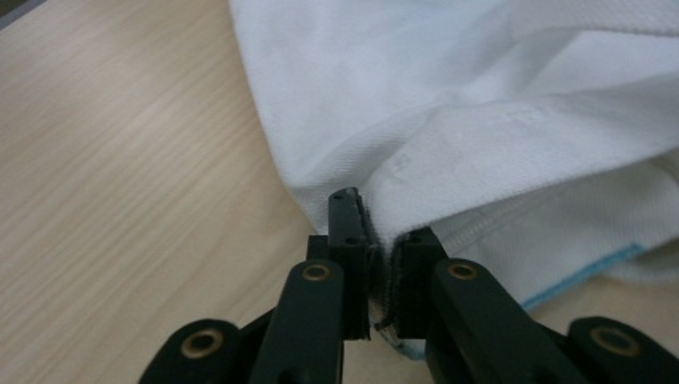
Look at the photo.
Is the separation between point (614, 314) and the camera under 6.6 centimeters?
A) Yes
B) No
B

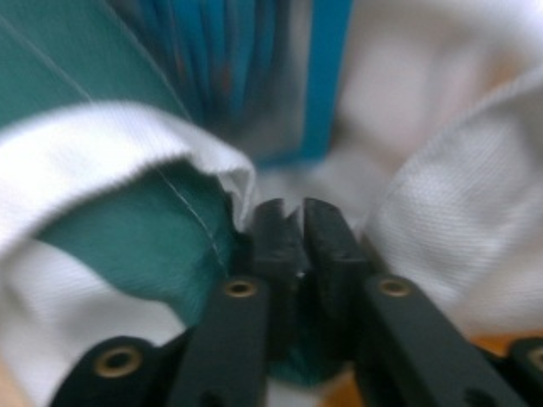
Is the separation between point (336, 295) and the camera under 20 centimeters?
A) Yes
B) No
A

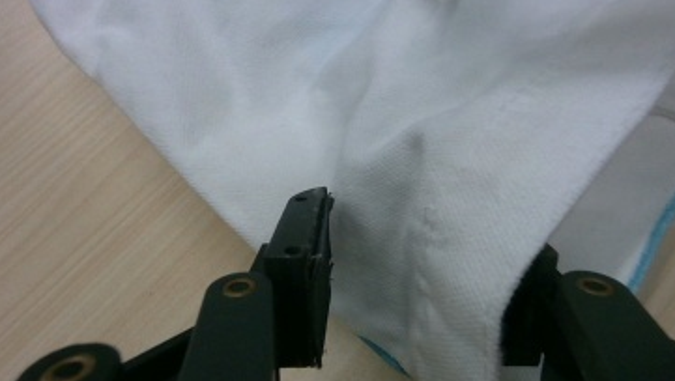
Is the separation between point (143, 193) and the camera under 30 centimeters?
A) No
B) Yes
B

